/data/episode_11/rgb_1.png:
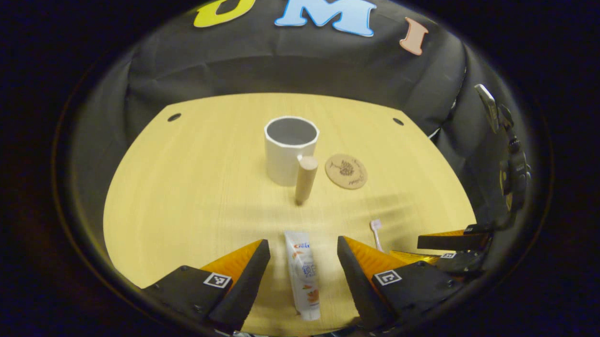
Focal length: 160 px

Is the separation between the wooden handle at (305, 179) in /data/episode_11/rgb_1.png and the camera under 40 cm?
Yes.
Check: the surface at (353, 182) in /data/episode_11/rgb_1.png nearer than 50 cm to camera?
Yes.
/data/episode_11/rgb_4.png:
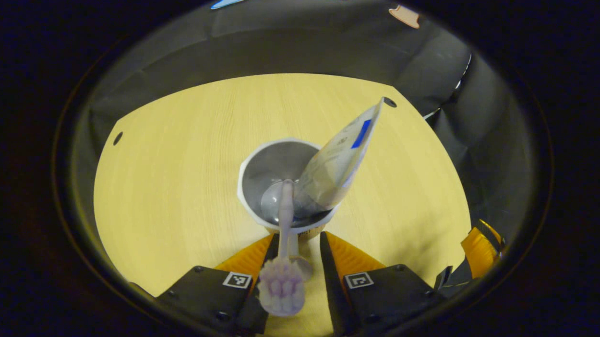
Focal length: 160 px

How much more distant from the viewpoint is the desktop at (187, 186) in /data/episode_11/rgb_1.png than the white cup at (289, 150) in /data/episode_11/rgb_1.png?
Roughly 3.4 cm.
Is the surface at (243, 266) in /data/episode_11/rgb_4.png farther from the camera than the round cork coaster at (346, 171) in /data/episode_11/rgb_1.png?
No.
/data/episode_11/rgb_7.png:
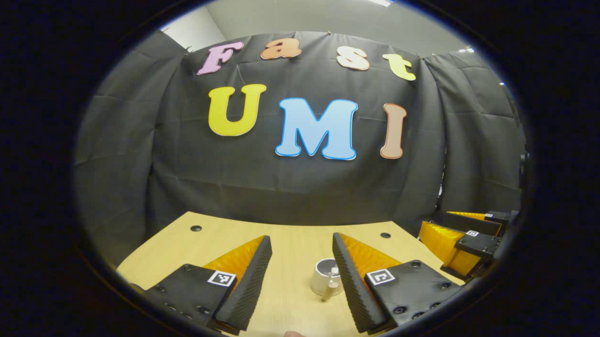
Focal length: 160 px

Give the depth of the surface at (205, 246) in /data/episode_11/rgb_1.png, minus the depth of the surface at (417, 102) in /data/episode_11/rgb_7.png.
-49.2 cm.
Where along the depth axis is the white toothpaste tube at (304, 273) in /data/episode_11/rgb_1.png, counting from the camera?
Roughly 14.7 cm.
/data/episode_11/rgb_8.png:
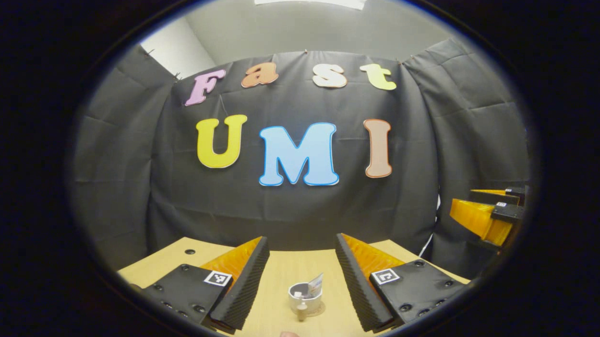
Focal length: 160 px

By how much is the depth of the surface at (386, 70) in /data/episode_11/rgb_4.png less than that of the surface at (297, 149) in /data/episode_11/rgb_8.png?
32.6 cm.
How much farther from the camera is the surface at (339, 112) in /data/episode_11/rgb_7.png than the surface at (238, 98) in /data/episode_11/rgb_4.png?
36.1 cm.
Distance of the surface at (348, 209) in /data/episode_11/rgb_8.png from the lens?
Roughly 70.3 cm.
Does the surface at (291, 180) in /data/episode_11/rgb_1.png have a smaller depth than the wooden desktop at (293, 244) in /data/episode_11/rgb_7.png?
Yes.
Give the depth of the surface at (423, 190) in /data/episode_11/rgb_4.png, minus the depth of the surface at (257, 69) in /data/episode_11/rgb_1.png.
-19.8 cm.
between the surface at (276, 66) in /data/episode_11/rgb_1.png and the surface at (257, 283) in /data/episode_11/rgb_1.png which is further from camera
The surface at (276, 66) in /data/episode_11/rgb_1.png.
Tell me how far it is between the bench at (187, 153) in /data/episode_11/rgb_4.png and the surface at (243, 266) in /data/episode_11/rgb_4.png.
Roughly 25.6 cm.
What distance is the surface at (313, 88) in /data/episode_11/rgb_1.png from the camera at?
Roughly 53.9 cm.
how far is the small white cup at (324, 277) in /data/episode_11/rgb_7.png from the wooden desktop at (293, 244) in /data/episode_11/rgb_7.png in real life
Roughly 29.4 cm.
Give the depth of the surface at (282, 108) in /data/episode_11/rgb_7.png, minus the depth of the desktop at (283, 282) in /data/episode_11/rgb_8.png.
28.0 cm.
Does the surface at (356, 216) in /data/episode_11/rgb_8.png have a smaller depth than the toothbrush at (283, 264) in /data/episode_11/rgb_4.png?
No.
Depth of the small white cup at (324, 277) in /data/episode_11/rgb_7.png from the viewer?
Roughly 28.6 cm.
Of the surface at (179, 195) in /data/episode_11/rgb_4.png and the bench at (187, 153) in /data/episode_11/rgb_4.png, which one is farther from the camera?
The bench at (187, 153) in /data/episode_11/rgb_4.png.
